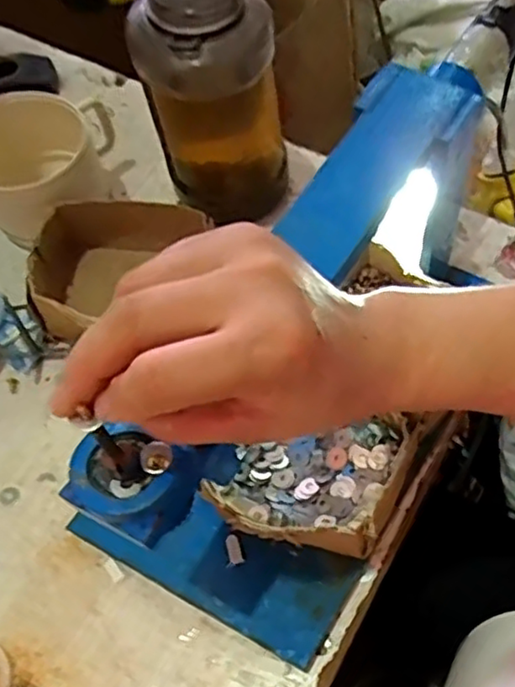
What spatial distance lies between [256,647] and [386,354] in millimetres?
251

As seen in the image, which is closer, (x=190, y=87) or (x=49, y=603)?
(x=49, y=603)

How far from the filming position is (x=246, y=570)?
0.44 metres

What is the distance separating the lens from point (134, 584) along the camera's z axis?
460mm

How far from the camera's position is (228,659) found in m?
0.42

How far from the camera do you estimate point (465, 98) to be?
1.491ft

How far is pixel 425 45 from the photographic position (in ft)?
3.69

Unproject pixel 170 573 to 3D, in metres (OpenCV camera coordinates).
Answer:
(-0.059, 0.160, 0.448)

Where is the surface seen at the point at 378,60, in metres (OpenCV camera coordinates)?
(0.228, -0.498, 1.260)

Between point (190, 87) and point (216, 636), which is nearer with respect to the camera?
point (216, 636)

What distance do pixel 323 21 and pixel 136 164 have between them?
0.55 meters

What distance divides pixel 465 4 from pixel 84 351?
3.472ft

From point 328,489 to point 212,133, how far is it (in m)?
0.32

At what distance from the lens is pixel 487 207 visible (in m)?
0.65

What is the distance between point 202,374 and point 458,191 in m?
0.32

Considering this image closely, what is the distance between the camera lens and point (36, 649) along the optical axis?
1.464 ft

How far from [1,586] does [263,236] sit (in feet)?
1.14

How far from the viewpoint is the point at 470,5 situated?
1.08m

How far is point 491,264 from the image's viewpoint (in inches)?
23.17

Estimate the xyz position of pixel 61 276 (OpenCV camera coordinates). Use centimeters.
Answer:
(-16.0, -5.0, 60.3)
